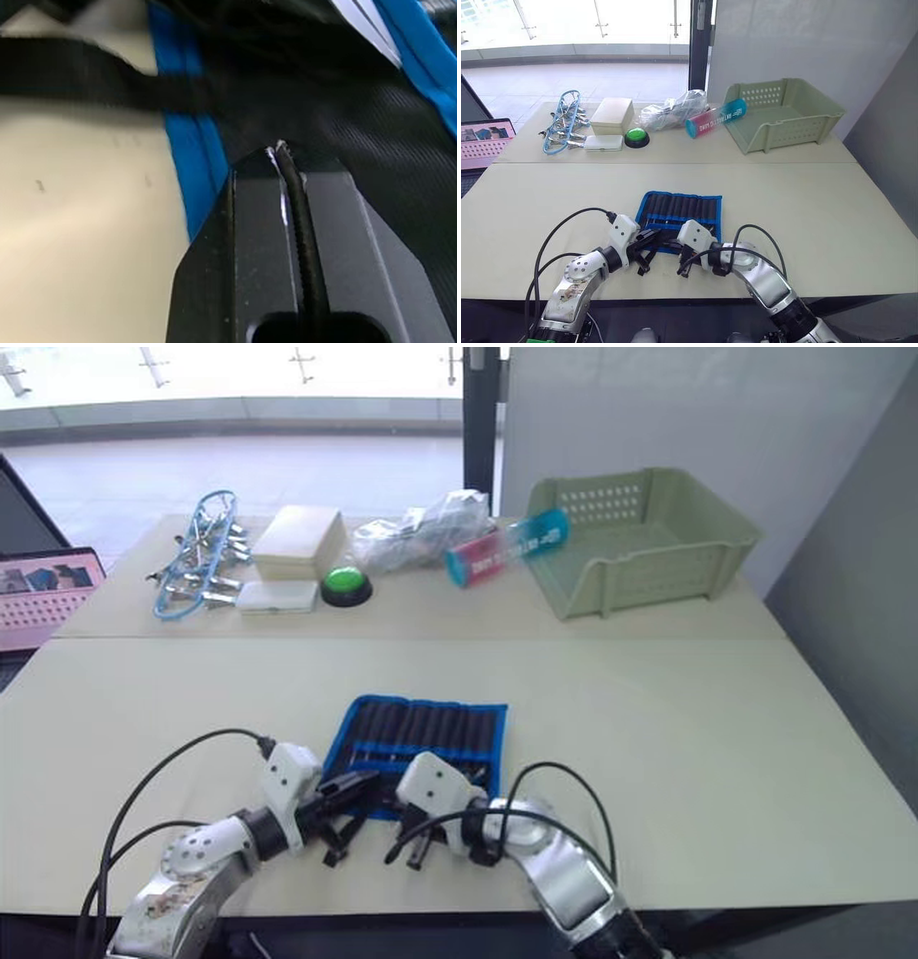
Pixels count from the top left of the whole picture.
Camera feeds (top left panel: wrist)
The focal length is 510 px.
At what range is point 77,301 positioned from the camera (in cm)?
9.3

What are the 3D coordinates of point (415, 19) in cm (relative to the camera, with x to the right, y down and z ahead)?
(4.9, -4.0, 13.0)

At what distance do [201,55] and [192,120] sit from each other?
0.78 inches

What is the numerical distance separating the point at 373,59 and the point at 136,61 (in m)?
0.058

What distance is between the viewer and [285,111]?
0.119 meters

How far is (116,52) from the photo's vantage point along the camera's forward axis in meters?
0.126

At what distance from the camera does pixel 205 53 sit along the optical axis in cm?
12.6

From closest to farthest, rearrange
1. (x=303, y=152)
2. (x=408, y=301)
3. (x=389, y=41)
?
(x=408, y=301) < (x=303, y=152) < (x=389, y=41)

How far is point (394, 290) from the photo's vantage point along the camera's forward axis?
6.2 cm

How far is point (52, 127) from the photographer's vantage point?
11.3 centimetres

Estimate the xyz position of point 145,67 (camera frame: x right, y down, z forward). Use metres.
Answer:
(-0.021, -0.026, 0.124)

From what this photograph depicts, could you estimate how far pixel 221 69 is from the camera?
124 mm

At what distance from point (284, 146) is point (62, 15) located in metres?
0.070

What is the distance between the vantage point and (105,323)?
9.1 cm

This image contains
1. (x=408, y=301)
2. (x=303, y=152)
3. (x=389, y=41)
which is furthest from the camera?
(x=389, y=41)

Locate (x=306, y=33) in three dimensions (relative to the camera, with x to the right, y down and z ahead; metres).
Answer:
(0.017, -0.031, 0.110)

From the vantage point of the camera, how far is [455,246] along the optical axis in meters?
0.100

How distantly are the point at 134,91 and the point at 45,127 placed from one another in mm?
21

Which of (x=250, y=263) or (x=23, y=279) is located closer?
(x=250, y=263)

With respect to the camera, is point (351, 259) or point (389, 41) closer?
point (351, 259)

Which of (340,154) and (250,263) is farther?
(340,154)

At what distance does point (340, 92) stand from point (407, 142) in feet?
0.064

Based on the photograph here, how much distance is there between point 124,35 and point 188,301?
87mm
